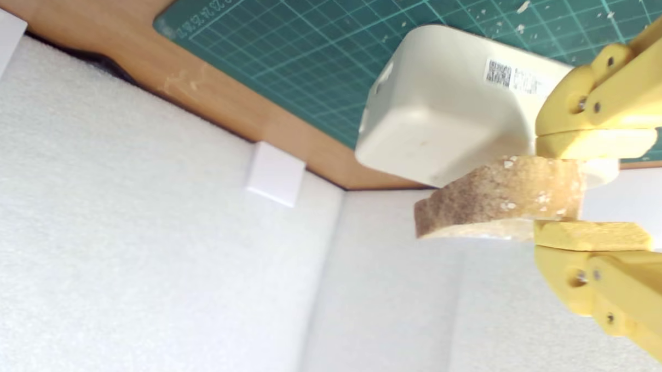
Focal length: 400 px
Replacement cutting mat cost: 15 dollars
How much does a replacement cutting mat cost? 15 dollars
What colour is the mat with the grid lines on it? Dark green
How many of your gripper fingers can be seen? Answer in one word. Two
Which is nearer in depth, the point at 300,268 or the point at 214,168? The point at 214,168
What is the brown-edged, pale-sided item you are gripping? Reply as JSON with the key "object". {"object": "slice of bread"}
